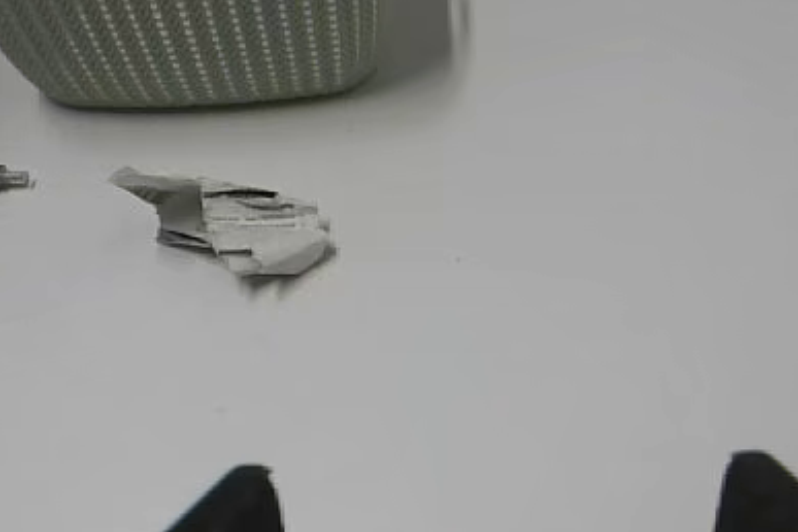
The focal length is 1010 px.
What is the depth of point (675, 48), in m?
0.532
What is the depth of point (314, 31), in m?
0.471
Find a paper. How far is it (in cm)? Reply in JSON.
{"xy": [269, 234], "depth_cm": 44.7}
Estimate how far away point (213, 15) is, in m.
0.454
